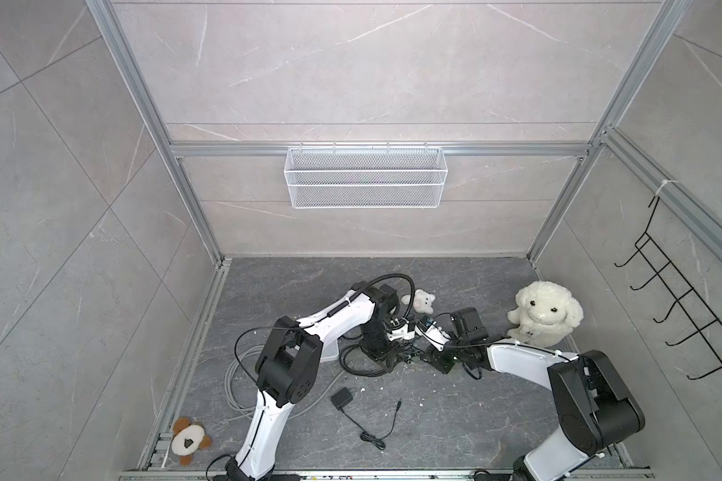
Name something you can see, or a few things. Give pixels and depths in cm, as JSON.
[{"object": "brown white plush toy", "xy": [189, 438], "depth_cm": 79.9}, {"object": "black power adapter", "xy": [342, 397], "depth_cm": 87.5}, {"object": "white wire mesh basket", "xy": [364, 181], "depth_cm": 96.3}]
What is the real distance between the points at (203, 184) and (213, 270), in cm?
34.7
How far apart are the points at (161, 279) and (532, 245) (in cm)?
125.0
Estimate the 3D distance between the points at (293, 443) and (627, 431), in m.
0.676
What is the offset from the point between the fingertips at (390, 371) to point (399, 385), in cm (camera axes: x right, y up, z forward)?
3.0, -4.9, 3.7
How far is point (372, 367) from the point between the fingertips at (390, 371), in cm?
8.3
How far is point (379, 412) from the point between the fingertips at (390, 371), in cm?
10.9
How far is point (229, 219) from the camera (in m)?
1.146
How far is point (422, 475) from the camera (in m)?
0.784
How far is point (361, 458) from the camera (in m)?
0.799
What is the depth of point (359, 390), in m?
0.907
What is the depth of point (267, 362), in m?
0.574
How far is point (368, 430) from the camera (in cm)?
83.9
